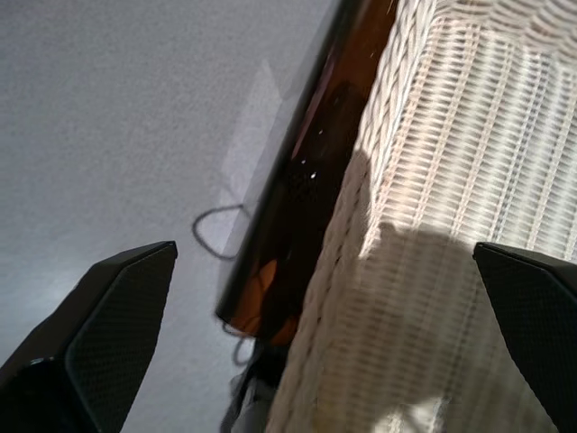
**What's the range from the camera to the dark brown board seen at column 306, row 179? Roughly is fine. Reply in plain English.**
The dark brown board seen at column 306, row 179 sits about 217 mm away.

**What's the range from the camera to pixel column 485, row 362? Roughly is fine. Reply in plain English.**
Pixel column 485, row 362 sits about 200 mm away.

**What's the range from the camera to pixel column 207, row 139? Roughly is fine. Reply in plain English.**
Pixel column 207, row 139 sits about 522 mm away.

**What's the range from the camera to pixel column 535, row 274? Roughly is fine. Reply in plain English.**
Pixel column 535, row 274 sits about 79 mm away.

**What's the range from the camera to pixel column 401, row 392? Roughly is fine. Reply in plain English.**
Pixel column 401, row 392 sits about 200 mm away.

